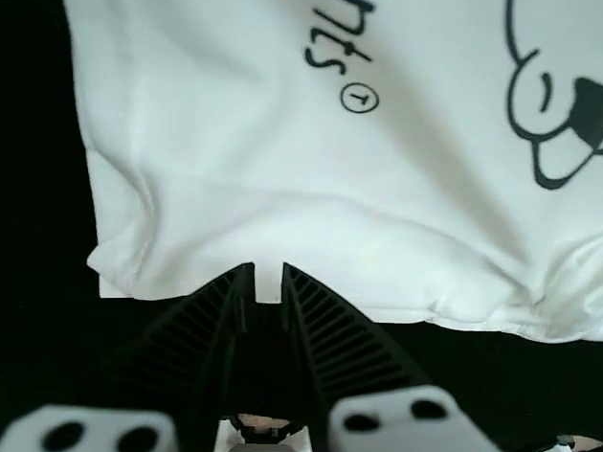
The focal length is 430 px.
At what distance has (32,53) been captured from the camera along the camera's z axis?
0.139m

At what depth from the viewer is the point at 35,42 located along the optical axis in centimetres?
13.7

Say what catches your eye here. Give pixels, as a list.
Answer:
- white printed shirt (282, 159)

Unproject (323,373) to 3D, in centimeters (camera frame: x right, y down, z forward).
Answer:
(0.4, 2.8, 8.4)

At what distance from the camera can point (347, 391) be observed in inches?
3.12

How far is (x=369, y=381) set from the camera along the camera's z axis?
81 mm

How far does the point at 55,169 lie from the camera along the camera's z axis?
6.22 inches

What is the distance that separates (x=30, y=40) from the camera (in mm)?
137

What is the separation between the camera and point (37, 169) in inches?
6.19

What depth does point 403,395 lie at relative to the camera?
0.077m
